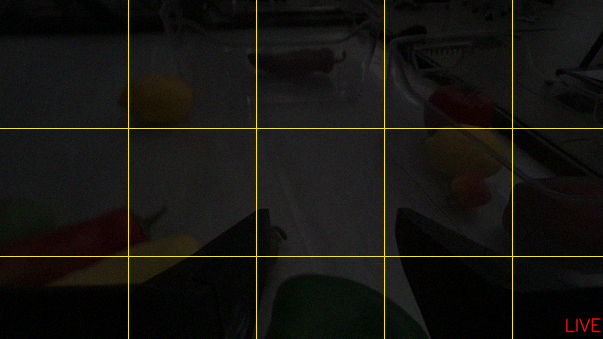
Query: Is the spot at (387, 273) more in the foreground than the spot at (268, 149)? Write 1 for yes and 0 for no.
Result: 1
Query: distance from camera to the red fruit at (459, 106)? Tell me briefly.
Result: Roughly 30.9 cm from the viewpoint.
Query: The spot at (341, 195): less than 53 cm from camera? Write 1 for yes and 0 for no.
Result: 1
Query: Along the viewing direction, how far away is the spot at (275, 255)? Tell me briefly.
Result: Roughly 23.6 cm.
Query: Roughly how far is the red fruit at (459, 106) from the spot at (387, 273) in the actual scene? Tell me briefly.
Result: 18.5 cm or so.
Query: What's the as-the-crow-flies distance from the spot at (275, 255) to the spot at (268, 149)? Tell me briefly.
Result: About 14.8 cm.
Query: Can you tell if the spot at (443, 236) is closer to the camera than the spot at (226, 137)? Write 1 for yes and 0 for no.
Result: 1
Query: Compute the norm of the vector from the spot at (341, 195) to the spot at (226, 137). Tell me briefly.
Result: I get 15.8 cm.
